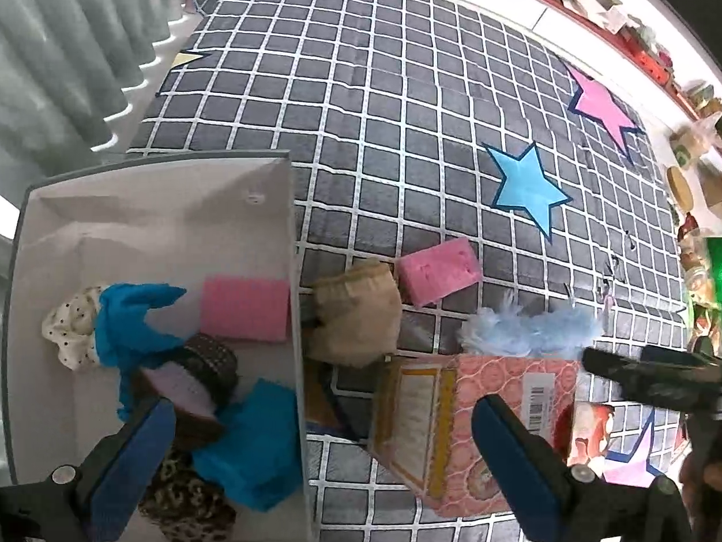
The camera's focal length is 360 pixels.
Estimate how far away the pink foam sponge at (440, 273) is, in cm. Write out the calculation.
True span ≈ 4.2 cm
Endpoints: (431, 247), (448, 294)
Span in the image = sqrt((448 - 431)^2 + (294 - 247)^2) = 50 px
Distance from the camera = focal length * true span / span in the image = 360 * 4.2 / 50 = 30.2 cm
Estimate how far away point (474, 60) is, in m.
0.375
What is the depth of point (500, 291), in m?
0.309
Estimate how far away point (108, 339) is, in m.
0.194
